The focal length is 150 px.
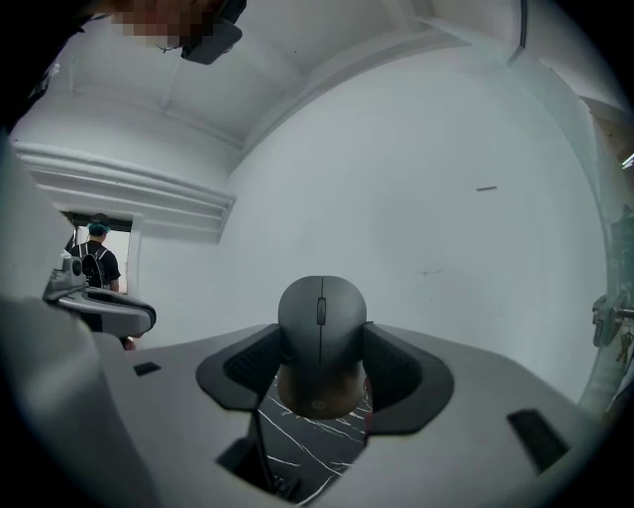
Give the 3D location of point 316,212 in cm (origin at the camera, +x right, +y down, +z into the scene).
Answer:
(-1.8, -20.6, 77.3)

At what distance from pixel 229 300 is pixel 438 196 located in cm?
182.6

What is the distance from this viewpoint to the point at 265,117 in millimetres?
1494

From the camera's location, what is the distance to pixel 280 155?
100.1cm

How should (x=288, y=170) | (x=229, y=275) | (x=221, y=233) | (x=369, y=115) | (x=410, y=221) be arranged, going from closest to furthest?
(x=410, y=221) → (x=369, y=115) → (x=288, y=170) → (x=229, y=275) → (x=221, y=233)

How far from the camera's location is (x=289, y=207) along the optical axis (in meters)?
0.896

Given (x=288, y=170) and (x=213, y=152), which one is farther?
(x=213, y=152)

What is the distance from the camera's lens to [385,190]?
1.859ft

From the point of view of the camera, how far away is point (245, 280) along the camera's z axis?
118.5 cm

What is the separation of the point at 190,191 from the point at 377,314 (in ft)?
5.738

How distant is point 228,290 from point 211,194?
0.989m

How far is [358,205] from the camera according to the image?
639mm

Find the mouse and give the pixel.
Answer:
(320, 337)

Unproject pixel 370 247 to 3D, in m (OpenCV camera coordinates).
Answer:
(0.211, -0.018, 0.597)

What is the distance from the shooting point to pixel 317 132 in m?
0.803

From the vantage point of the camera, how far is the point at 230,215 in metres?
1.468

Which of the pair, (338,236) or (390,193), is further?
(338,236)

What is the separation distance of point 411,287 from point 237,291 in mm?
1380
